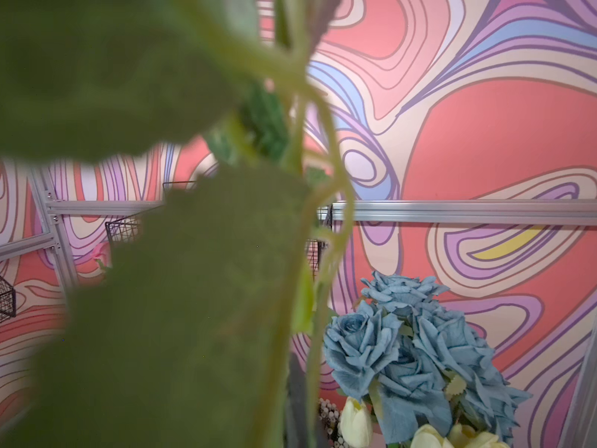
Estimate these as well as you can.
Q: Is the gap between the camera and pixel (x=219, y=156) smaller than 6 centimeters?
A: No.
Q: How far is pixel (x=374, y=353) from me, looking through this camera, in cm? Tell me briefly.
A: In this image, the depth of pixel (x=374, y=353) is roughly 22.6 centimeters.
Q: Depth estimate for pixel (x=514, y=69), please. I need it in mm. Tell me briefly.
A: In this image, the depth of pixel (x=514, y=69) is roughly 392 millimeters.
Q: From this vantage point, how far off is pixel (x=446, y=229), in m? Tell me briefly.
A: The depth of pixel (x=446, y=229) is 0.458 meters.
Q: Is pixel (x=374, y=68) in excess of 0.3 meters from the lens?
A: Yes.
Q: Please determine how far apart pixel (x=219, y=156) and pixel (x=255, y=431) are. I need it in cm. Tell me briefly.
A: The distance of pixel (x=219, y=156) from pixel (x=255, y=431) is about 6.7 centimeters.
